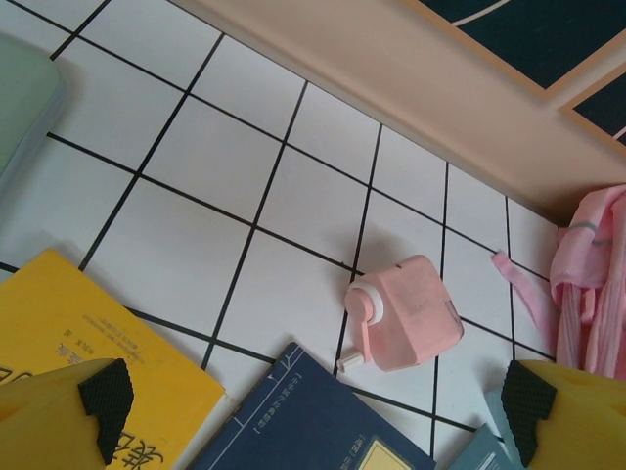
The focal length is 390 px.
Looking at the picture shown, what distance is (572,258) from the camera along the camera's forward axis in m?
0.45

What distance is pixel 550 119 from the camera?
444 millimetres

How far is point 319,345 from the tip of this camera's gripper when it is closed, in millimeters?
222

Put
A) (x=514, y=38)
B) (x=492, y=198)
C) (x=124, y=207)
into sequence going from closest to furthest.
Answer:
(x=124, y=207), (x=514, y=38), (x=492, y=198)

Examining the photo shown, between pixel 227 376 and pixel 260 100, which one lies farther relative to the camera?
pixel 260 100

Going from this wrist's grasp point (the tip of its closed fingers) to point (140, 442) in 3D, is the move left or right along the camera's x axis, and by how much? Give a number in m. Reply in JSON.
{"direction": "left", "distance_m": 0.100}

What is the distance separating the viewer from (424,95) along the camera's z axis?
1.470ft

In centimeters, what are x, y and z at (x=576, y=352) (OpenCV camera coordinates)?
(28.6, 12.3, 41.2)

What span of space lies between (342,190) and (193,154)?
0.479ft

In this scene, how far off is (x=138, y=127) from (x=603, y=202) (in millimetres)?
550

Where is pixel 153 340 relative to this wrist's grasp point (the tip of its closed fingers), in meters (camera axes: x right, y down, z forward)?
(-0.103, 0.032, 0.153)

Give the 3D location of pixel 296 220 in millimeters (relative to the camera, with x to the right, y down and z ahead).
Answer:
(-13, -15, 348)

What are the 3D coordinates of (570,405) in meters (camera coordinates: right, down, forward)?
(0.049, 0.032, 0.072)

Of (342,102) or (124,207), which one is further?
(342,102)

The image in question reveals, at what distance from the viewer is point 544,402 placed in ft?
0.26

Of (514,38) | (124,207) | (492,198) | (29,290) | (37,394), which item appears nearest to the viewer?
(37,394)

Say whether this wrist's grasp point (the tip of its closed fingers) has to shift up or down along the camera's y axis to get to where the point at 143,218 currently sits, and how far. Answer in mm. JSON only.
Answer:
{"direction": "up", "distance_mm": 48}

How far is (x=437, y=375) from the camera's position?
347mm

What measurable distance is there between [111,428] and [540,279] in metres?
0.50

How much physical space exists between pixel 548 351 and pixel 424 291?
22.4 cm

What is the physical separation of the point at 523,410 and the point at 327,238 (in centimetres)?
27.3

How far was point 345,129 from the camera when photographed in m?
0.42

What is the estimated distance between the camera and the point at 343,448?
26.9 cm

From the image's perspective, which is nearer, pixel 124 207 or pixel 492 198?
pixel 124 207

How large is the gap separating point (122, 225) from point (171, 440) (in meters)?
0.15

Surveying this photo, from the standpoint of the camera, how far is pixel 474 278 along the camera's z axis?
1.374 feet

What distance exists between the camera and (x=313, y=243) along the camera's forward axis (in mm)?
346
